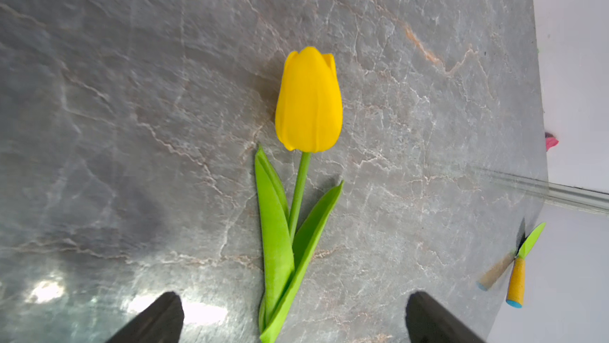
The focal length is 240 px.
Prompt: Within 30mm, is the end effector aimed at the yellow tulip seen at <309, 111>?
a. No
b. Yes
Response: a

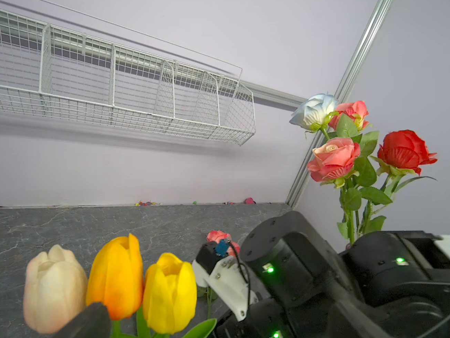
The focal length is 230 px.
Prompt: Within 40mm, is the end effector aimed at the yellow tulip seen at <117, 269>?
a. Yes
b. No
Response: b

